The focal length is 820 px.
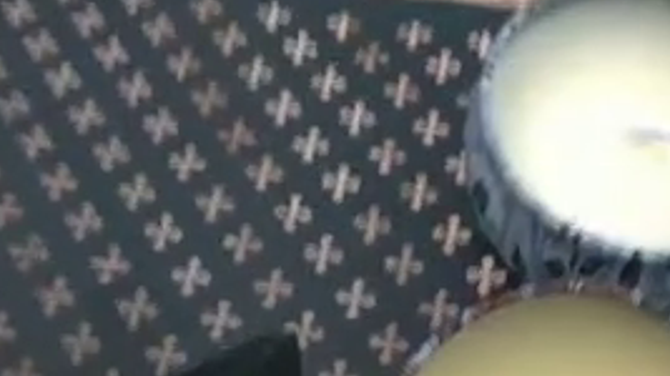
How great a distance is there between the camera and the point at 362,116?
177mm

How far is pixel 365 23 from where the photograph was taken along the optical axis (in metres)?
0.189

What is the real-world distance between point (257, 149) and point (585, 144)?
0.074 m

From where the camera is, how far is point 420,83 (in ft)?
0.587

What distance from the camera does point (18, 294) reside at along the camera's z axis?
0.550 feet

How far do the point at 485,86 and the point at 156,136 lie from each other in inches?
3.02

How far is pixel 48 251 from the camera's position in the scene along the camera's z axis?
171 millimetres

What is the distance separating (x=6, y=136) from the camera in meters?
0.186

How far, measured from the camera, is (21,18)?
20.1cm

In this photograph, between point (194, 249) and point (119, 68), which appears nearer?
point (194, 249)

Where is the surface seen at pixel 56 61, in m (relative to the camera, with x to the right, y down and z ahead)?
(-0.059, -0.027, 0.194)

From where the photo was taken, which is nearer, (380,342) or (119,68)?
(380,342)

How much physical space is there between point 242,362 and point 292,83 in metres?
0.102

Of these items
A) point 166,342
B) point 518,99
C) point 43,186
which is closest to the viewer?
point 518,99

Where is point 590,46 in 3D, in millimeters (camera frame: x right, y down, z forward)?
(45, -25, 138)

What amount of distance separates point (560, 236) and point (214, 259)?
0.239 ft

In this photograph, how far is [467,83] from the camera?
0.178 metres

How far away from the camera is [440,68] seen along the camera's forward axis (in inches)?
7.11

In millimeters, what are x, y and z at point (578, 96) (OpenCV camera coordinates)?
(41, -16, 133)

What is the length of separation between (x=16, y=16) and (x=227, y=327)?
0.092 m

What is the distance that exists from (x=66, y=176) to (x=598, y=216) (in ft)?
0.361

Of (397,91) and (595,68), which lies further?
(397,91)

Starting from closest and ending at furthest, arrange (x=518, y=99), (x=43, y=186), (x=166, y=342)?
(x=518, y=99) < (x=166, y=342) < (x=43, y=186)
